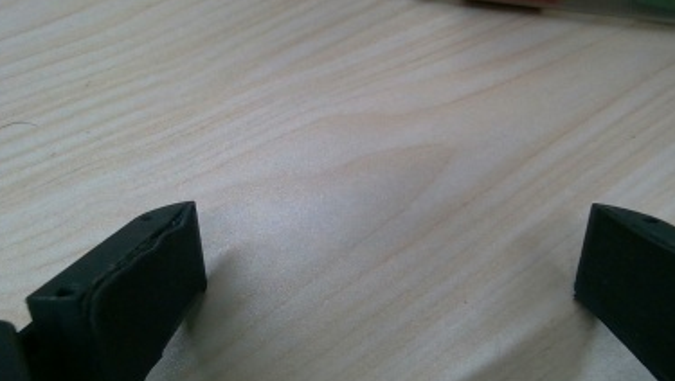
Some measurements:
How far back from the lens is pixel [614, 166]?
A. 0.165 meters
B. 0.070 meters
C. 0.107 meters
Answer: C.
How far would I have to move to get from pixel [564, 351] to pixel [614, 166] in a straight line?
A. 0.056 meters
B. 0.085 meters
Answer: A.
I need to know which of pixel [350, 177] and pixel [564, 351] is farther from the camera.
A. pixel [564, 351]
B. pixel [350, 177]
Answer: B.
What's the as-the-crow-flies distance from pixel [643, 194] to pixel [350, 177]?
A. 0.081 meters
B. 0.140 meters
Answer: A.
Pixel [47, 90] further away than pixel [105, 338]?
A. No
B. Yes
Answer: B.
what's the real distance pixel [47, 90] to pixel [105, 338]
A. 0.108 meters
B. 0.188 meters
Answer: A.
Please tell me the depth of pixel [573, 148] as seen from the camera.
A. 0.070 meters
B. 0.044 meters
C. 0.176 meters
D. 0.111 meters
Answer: D.
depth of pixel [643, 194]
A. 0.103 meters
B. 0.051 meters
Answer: A.
